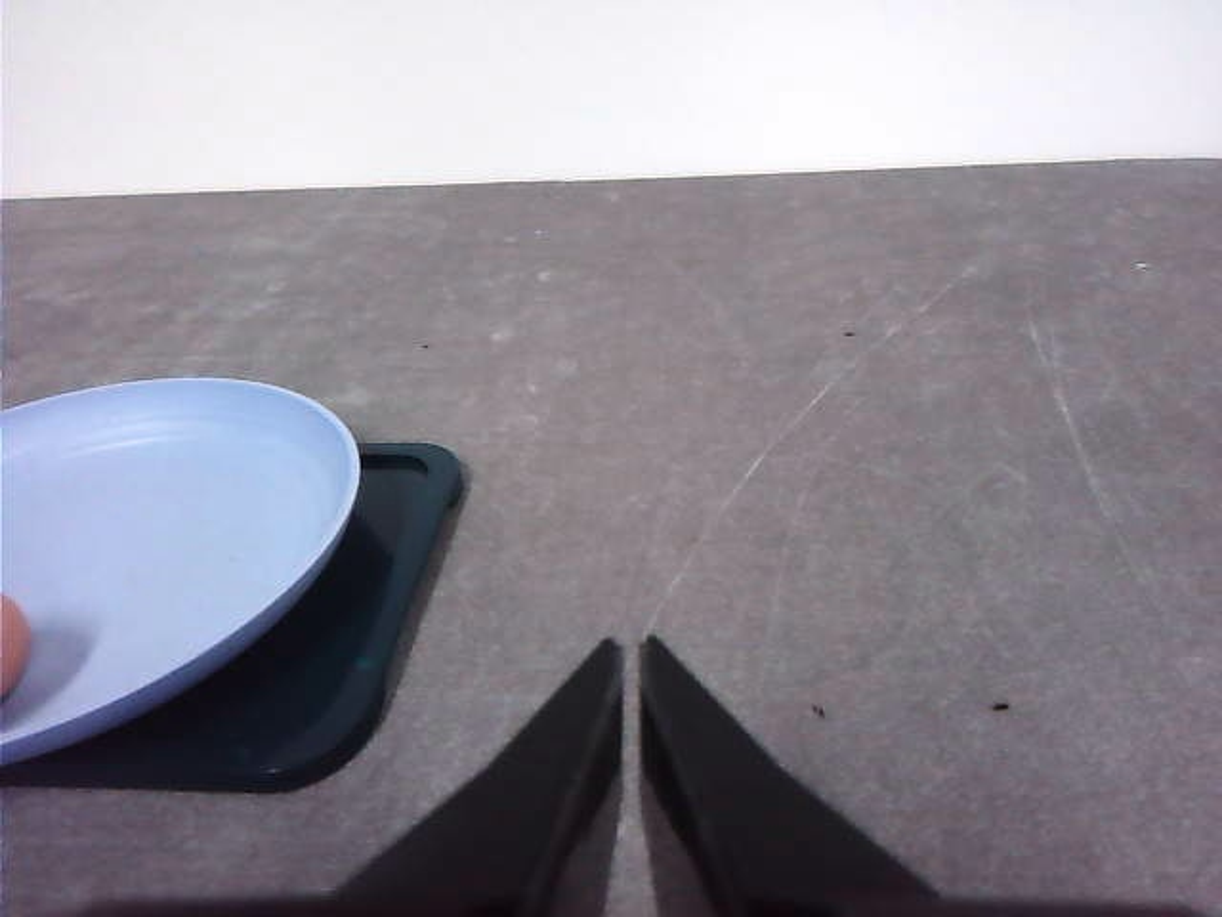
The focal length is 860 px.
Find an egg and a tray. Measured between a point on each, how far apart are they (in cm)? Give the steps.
Egg: at (10, 652), depth ~ 25.0 cm
Tray: at (373, 593), depth ~ 29.6 cm
Offset in the image plane ~ 9.2 cm
Depth offset = 29.6 - 25.0 = 4.6 cm
Distance = sqrt(offset in the image plane**2 + depth offset**2) = sqrt(9.2**2 + 4.6**2) = 10.3 cm
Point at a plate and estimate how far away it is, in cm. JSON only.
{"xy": [172, 516], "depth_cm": 32.9}
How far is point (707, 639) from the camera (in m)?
0.28
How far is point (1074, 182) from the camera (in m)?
0.64
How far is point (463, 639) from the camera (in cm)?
28.4
